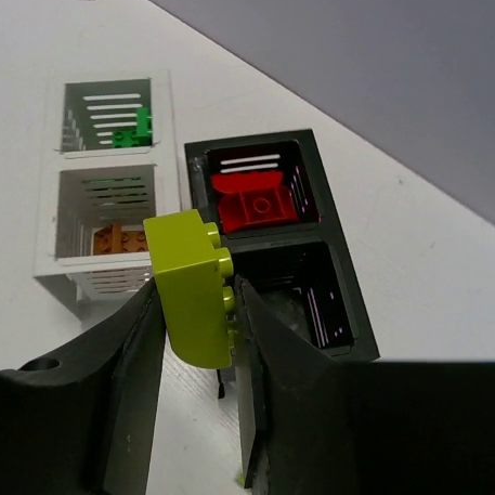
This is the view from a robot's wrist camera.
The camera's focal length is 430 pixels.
Would the yellow-green lego seen at (191, 262) be too wide for fingers opened to 3 centimeters? (yes/no)
=> No
Reply with right or left: which side of the black container seen at (297, 261) is the yellow-green lego seen at (191, 262) on in the image?
=> left
Is the yellow-green lego seen at (191, 262) supposed to come closer to the camera or go farther from the camera to get to the black container seen at (297, 261)?
=> farther
